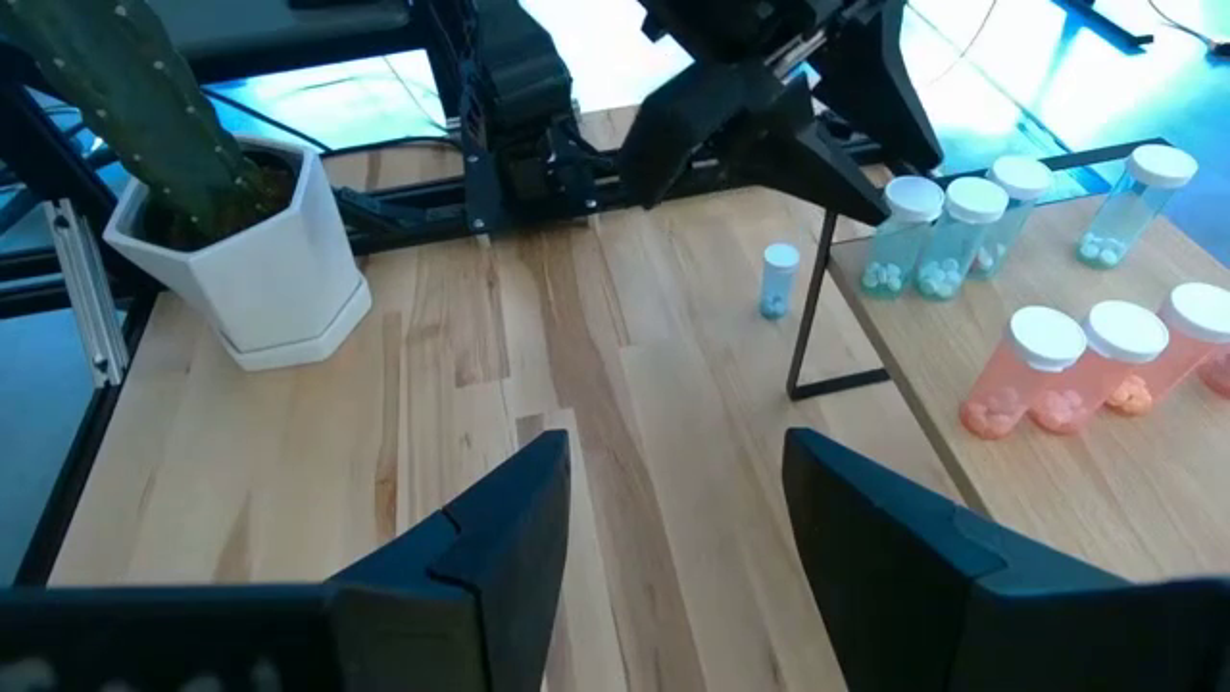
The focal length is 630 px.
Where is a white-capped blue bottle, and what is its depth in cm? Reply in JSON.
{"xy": [1163, 166], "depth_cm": 29.4}
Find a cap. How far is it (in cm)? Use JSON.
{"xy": [1125, 329], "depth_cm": 23.3}
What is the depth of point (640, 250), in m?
0.578
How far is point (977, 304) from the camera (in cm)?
32.5
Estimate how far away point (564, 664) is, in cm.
35.9
